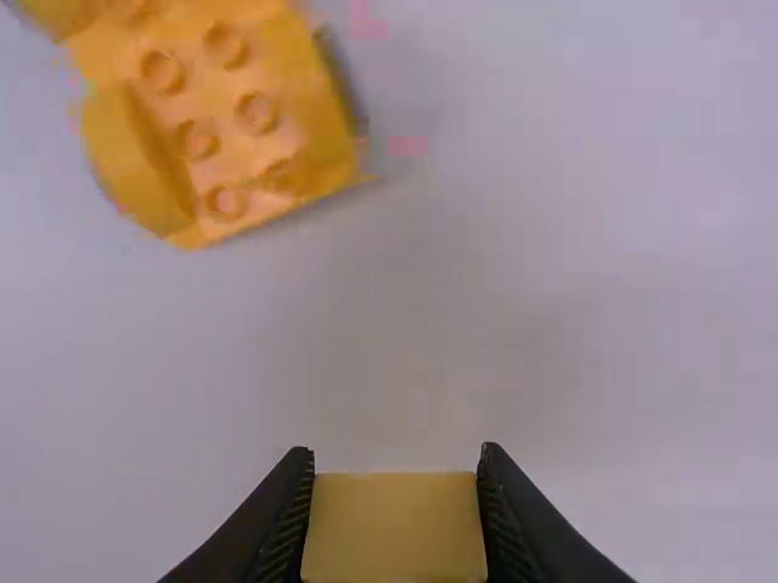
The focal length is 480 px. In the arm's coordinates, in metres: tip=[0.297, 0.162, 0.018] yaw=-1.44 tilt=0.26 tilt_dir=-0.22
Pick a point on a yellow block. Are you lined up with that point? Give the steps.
Yellow block: pixel (393, 527)
Spot straight below the gripper: (394, 471)
Error right in the picture ≈ -0.001 m
Error up in the picture ≈ -0.003 m
Picture right, in the arm's axes = (cos(yaw), sin(yaw)) = (cos(-1.44), sin(-1.44)) = (0.130, -0.991)
Picture up, in the arm's axes = (-sin(yaw), cos(yaw)) = (0.991, 0.130)
Move = error right × picture right + error up × picture up = -0.001 × (0.130, -0.991) + (-0.003) × (0.991, 0.130) = (-0.003, 0.001) m
New position = tip + move = (0.297, 0.162) + (-0.003, 0.001) = (0.294, 0.163) m
Distance to move = √((-0.003)² + 0.001²) = 0.003 m
Lined up (within 0.02 m)? 0.003 < 0.02, so yes
